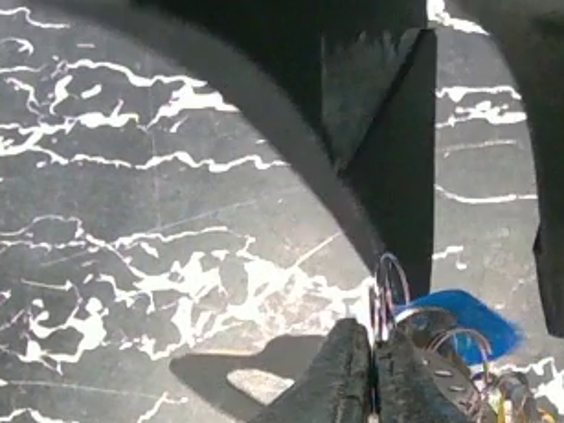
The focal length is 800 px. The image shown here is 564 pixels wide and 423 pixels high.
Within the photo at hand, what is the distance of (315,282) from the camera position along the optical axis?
34.2 centimetres

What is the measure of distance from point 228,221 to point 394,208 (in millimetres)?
210

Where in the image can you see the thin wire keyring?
[390, 284]

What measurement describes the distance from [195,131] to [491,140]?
149 mm

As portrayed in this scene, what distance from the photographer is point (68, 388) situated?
36.0 centimetres

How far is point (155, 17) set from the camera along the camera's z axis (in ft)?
0.35

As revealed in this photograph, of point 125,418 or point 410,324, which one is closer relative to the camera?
point 410,324

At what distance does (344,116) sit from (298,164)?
0.01m

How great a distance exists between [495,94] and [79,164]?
0.698 ft

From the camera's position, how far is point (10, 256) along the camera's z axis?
0.41 metres

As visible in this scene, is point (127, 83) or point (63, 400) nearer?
point (63, 400)

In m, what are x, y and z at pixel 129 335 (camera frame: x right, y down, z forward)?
(-0.066, 0.055, 0.362)

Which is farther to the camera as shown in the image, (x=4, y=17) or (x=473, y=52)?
(x=4, y=17)

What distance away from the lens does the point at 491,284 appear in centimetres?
31.3

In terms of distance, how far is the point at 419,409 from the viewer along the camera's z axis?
97 millimetres

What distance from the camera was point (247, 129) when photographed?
0.40 metres

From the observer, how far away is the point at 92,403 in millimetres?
351

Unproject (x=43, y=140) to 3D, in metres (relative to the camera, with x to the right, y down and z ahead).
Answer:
(-0.125, -0.037, 0.442)
